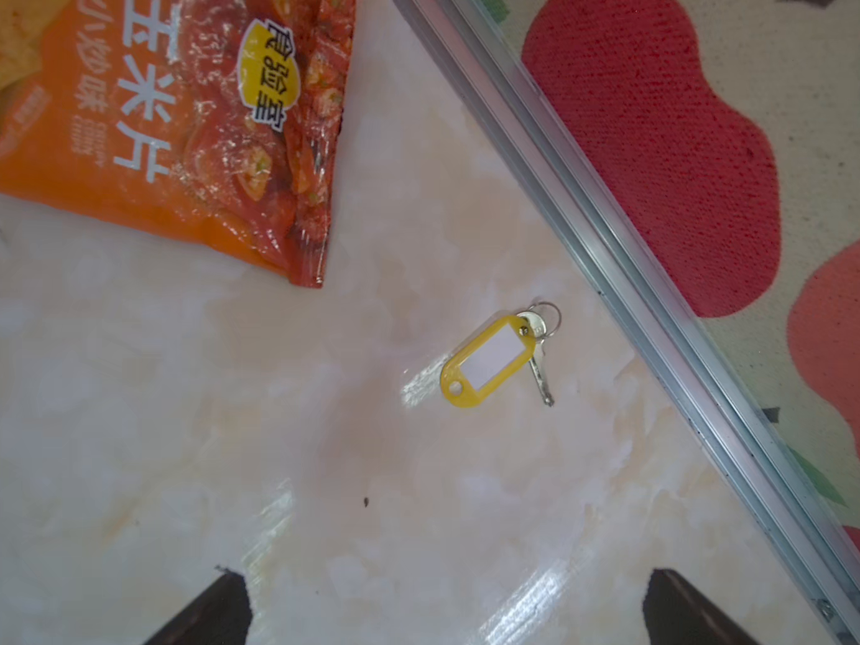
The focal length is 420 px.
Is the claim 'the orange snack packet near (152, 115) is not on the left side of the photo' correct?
no

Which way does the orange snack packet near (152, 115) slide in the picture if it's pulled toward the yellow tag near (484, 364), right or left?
right

